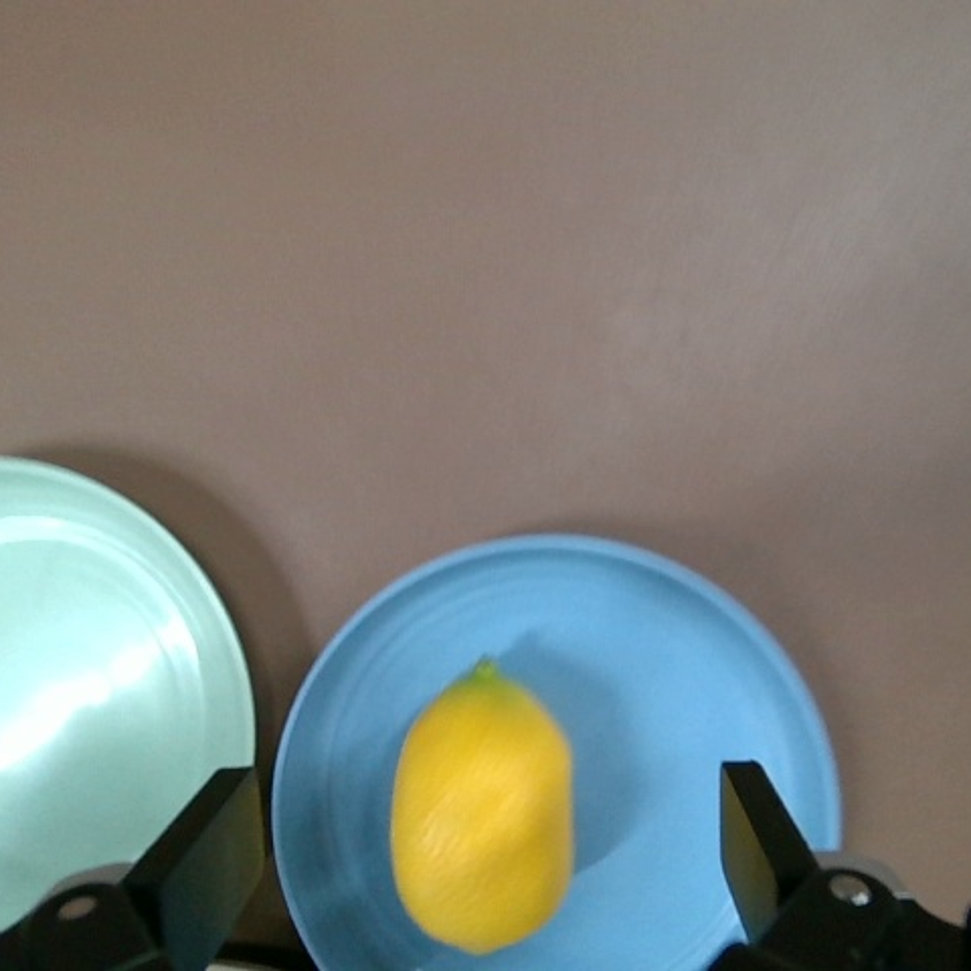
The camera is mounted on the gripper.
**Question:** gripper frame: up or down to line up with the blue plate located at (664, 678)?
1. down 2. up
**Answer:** 1. down

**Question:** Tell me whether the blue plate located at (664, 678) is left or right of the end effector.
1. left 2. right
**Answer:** 2. right

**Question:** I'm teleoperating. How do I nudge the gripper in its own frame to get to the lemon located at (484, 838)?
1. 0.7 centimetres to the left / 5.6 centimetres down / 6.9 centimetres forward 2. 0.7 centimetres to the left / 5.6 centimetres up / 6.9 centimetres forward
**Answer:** 1. 0.7 centimetres to the left / 5.6 centimetres down / 6.9 centimetres forward

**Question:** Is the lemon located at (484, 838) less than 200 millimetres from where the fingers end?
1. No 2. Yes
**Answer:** 2. Yes

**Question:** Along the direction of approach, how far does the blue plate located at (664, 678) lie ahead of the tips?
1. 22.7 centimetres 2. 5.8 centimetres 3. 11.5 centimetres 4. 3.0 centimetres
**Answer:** 3. 11.5 centimetres

